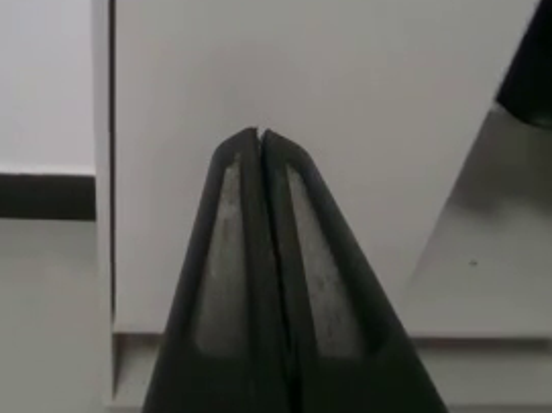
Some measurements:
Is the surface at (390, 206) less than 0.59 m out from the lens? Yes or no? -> yes
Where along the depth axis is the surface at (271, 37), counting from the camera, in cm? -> 33.1 cm
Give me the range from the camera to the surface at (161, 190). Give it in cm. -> 38.7 cm
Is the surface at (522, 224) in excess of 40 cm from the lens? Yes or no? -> yes
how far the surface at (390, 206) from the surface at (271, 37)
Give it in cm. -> 15.4 cm
